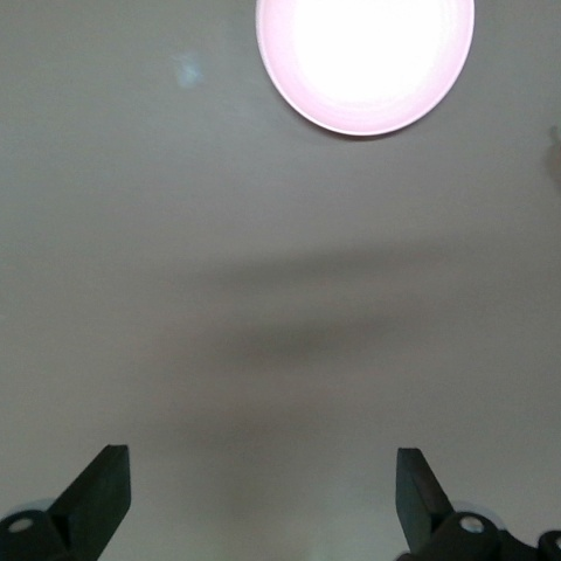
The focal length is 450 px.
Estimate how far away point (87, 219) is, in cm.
48.8
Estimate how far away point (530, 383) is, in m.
0.53
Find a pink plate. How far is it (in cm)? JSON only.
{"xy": [361, 67], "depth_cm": 43.9}
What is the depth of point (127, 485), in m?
0.15
